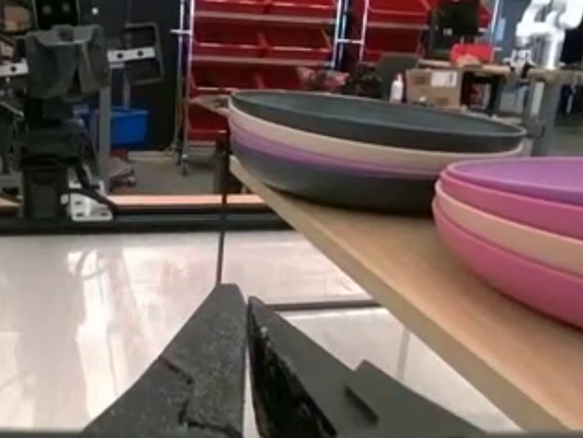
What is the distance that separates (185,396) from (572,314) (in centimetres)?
20.4

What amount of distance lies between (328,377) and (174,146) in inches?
174.57

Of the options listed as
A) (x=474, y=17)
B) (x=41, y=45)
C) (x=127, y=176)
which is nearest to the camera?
(x=41, y=45)

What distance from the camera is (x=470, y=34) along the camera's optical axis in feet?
14.29

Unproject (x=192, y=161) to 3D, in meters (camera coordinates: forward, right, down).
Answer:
(4.384, -0.734, -0.426)

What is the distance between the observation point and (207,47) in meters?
4.04

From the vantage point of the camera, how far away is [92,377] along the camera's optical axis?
1.384ft

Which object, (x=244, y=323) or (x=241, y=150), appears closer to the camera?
(x=244, y=323)

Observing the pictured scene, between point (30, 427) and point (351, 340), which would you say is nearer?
point (30, 427)

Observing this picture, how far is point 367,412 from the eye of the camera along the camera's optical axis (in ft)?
0.21

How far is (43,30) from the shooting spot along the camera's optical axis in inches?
20.50

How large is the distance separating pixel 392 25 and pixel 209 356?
4750mm

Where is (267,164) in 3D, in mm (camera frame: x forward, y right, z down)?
(375, -16, -33)

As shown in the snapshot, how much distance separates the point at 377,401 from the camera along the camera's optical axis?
0.221 ft

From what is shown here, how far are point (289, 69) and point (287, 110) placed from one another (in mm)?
4008

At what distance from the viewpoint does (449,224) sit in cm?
28.0

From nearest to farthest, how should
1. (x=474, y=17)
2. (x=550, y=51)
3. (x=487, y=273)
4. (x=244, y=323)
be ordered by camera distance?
(x=244, y=323) < (x=487, y=273) < (x=550, y=51) < (x=474, y=17)

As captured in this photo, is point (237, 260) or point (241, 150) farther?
point (237, 260)

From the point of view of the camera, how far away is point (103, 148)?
10.079 ft

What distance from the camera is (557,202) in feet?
0.75

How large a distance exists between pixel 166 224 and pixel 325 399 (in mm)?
686

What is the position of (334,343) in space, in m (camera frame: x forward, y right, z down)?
(0.525, 0.033, 0.105)

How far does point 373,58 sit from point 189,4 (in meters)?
1.43
